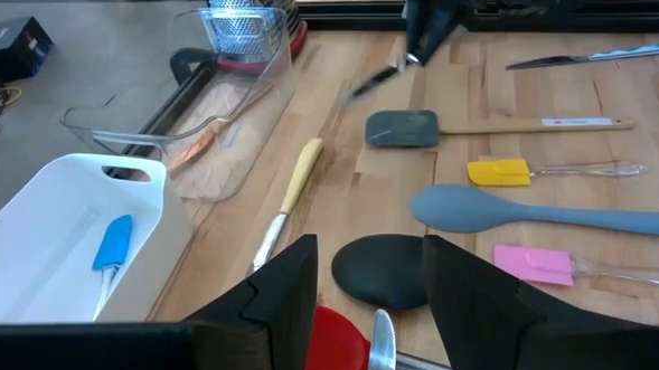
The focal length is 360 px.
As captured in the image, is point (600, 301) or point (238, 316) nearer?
point (238, 316)

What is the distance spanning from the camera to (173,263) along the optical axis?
13.68 inches

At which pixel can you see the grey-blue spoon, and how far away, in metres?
(536, 210), 0.334 metres

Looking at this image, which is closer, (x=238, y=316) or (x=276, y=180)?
(x=238, y=316)

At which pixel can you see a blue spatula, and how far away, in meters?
(114, 245), 0.373 meters

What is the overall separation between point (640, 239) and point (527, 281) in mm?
111

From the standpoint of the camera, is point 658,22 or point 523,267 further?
point 658,22

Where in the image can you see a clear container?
[218, 105]

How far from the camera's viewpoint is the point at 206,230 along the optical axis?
0.378 m

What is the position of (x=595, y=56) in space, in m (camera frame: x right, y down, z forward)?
(0.361, -0.175, 0.479)

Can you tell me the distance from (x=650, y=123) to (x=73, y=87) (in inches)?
115.76

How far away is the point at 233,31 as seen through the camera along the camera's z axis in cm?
51.9

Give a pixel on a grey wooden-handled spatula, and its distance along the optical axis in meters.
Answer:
(402,127), 0.431 meters

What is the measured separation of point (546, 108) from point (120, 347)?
1.626 ft

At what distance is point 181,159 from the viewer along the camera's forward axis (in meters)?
0.453

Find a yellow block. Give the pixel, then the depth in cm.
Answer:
(499, 173), 36.8 cm

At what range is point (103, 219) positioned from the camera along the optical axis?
1.309 feet

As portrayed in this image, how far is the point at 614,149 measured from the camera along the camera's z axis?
373 millimetres

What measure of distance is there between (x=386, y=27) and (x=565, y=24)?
0.268 metres

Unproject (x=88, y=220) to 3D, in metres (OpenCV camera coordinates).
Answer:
(-0.260, 0.039, 0.394)

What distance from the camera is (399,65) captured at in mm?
530

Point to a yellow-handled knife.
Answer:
[295, 178]

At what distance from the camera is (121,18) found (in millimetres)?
3039
